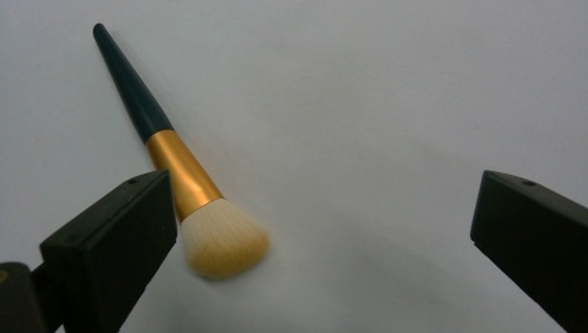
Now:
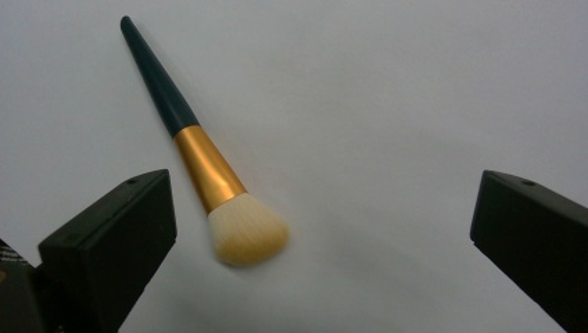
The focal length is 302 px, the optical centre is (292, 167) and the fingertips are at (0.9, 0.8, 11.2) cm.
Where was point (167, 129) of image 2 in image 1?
[138, 134]
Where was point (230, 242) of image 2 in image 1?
[204, 251]
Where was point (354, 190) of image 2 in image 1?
[339, 194]
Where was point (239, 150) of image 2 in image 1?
[216, 155]
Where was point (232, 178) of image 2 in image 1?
[207, 183]
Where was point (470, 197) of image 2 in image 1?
[467, 204]
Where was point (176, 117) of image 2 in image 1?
[149, 122]
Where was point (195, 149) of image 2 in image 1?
[167, 154]
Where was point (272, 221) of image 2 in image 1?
[250, 228]
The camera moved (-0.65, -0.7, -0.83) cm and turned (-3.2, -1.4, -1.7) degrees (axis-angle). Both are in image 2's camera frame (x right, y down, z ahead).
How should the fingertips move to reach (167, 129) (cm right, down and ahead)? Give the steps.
In image 1: (138, 134)
Lens distortion: small
With the camera's turn undone = (138, 134) rotated by (3.2, 1.4, 1.7) degrees = (147, 113)
Disparity in x = 147 - 167 = -20 px
Pixels from centre = 147 - 292 = -145 px
Depth = (focal length · move right - pixels from centre · move ahead) / disparity = (302 · (-0.65) - (-145) · (-0.83)) / (-20) = (-196.3 - 120.35) / (-20) = -316.65 / (-20) = 15.8 cm
Right of the camera = (x - centre x) · depth / focal length = (167 - 292) · 15.8 / 302 = -6.5 cm
Down from the camera = (y - centre y) · depth / focal length = (129 - 167) · 15.8 / 302 = -2.0 cm
From the fingertips = (right, down, depth) - fingertips = (-6.5, -2.0, 15.8) - (0.9, 0.8, 11.2) = (-7.4, -2.8, 4.6) cm
Would the fingertips close on that exact spot? no
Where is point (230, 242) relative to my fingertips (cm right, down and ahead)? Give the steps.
In image 1: (204, 251)
Lens distortion: small
With the camera's turn undone = (204, 251) rotated by (3.2, 1.4, 1.7) degrees = (211, 230)
Disparity in x = 211 - 230 = -19 px
Pixels from centre = 211 - 292 = -81 px
Depth = (focal length · move right - pixels from centre · move ahead) / disparity = (302 · (-0.65) - (-81) · (-0.83)) / (-19) = (-196.3 - 67.23) / (-19) = -263.53 / (-19) = 13.9 cm
Right of the camera = (x - centre x) · depth / focal length = (230 - 292) · 13.9 / 302 = -2.9 cm
Down from the camera = (y - centre y) · depth / focal length = (242 - 167) · 13.9 / 302 = 3.5 cm
From the fingertips = (right, down, depth) - fingertips = (-2.9, 3.5, 13.9) - (0.9, 0.8, 11.2) = (-3.8, 2.7, 2.7) cm
Would the fingertips close on that exact spot? no
